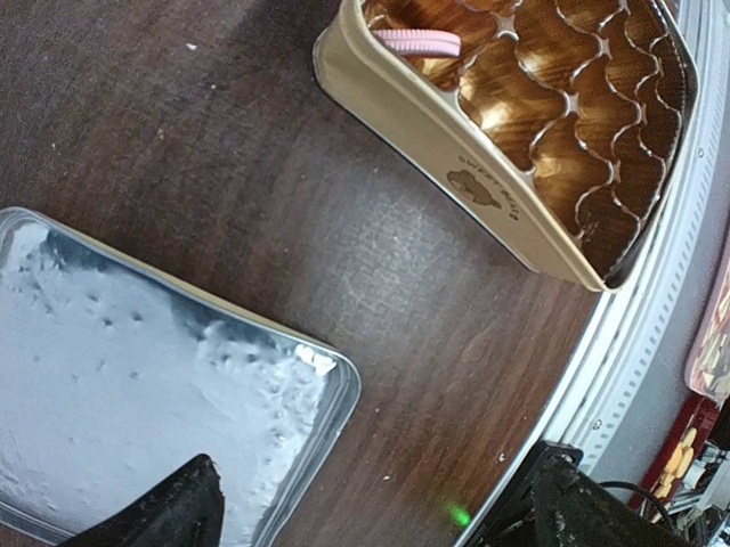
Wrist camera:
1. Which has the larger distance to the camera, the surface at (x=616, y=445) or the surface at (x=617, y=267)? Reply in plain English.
It would be the surface at (x=616, y=445).
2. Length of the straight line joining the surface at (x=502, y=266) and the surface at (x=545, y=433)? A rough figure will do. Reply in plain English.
My estimate is 15 centimeters.
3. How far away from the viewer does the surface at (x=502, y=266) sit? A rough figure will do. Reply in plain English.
The surface at (x=502, y=266) sits about 21 centimeters away.
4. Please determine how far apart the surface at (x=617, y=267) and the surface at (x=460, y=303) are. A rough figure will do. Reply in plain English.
Looks like 9 centimeters.
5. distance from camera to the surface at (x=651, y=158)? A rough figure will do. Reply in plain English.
That's 17 centimeters.
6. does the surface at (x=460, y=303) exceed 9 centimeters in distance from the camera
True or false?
true
